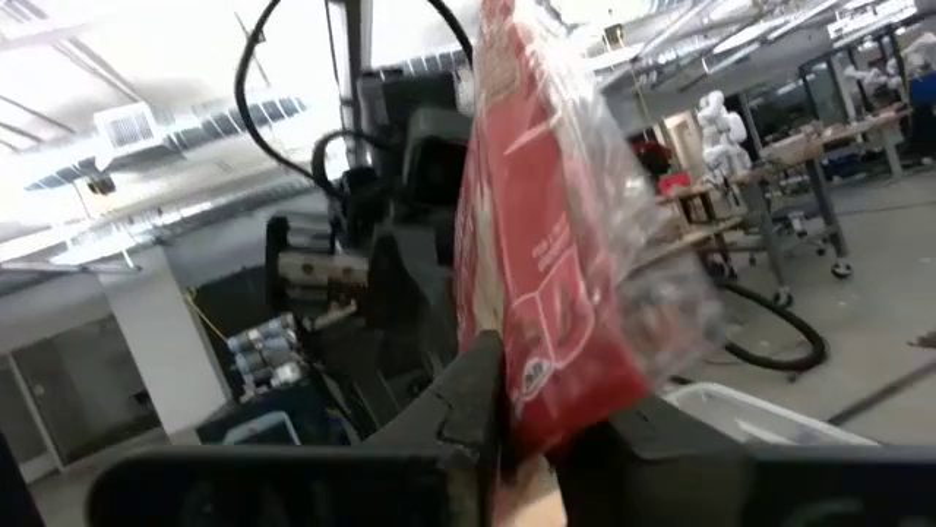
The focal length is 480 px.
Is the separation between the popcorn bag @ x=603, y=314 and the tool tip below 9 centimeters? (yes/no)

Yes.

